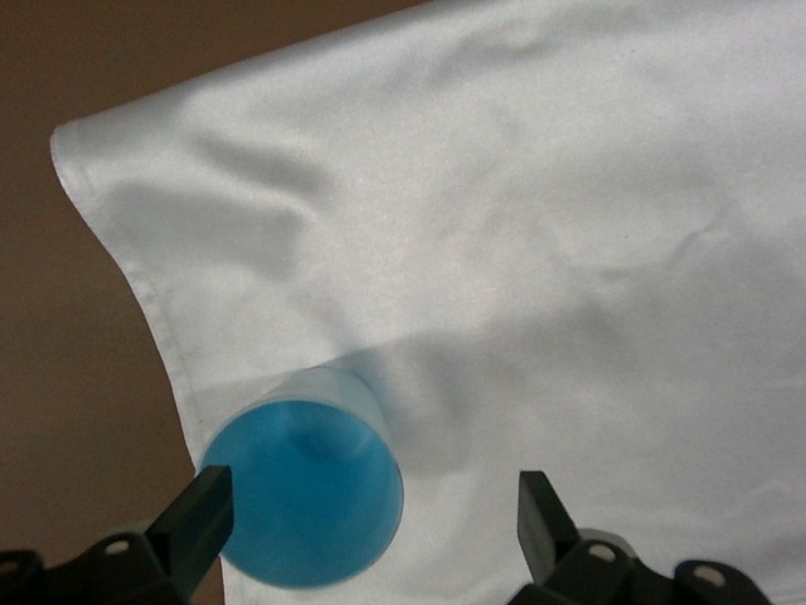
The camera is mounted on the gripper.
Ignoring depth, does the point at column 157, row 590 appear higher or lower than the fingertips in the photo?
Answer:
In the photo, the point at column 157, row 590 appears lower than the fingertips.
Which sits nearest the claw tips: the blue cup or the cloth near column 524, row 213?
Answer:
The blue cup, it's closer.
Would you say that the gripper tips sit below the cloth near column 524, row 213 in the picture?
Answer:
Yes.
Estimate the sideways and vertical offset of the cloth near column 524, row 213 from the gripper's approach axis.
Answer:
The gripper should go 6.8 cm to the right and 10.1 cm up.
